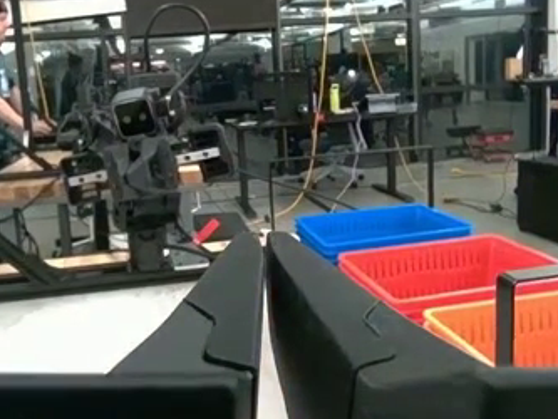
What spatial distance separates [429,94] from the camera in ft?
15.483

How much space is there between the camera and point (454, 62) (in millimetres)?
4733

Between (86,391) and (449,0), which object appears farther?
(449,0)

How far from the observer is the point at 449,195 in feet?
15.448

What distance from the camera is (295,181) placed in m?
4.613

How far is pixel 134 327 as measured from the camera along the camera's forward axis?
62.5 centimetres

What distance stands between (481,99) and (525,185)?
1291 mm

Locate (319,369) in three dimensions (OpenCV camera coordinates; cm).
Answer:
(0.5, 2.1, 7.6)

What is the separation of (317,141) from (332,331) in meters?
4.379

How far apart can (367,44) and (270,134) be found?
1085 millimetres

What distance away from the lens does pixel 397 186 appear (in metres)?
4.940

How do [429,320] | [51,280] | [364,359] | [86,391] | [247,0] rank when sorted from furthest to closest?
[247,0] → [51,280] → [429,320] → [364,359] → [86,391]

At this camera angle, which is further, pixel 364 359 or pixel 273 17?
pixel 273 17

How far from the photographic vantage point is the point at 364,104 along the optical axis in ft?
14.317

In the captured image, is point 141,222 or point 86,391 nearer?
point 86,391

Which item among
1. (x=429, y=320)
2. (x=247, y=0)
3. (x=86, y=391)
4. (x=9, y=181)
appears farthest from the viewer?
(x=247, y=0)

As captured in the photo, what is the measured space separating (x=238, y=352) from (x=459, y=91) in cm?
506.4

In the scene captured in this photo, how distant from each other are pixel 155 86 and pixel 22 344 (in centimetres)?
33.1

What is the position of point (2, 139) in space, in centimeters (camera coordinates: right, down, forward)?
(-121.9, -30.5, 229.0)

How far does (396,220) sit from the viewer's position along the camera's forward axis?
0.641 meters

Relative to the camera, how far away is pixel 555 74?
3.902m

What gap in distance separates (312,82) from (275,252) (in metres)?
4.291

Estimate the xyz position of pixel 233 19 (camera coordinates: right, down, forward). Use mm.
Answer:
(-352, -1474, 4144)
